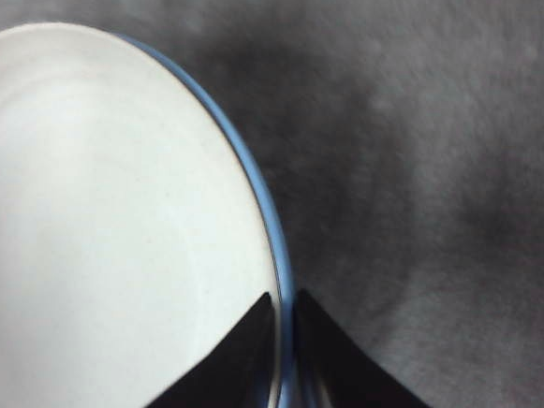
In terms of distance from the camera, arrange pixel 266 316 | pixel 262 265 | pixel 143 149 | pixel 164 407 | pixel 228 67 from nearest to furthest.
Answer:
pixel 164 407, pixel 266 316, pixel 262 265, pixel 143 149, pixel 228 67

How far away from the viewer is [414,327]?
159mm

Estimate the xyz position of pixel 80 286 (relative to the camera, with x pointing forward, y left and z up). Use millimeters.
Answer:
(166, 74, -32)

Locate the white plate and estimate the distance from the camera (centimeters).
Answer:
[109,235], 16.3 centimeters

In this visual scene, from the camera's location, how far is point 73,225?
0.551 feet

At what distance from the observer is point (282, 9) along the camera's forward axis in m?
0.216

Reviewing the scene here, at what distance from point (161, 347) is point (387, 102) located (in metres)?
0.134

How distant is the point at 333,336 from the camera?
93mm

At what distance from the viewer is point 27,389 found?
173 mm

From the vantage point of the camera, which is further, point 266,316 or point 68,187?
point 68,187

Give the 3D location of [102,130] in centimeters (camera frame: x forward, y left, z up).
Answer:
(16.3, 6.4, 2.8)

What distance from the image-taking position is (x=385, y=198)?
0.173 meters

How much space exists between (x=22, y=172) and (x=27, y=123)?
0.066 ft

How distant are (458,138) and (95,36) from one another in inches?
5.41

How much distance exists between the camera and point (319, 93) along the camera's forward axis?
0.647 feet

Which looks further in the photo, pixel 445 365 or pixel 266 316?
pixel 445 365

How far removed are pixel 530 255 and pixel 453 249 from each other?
2.5cm

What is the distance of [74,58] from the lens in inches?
6.17
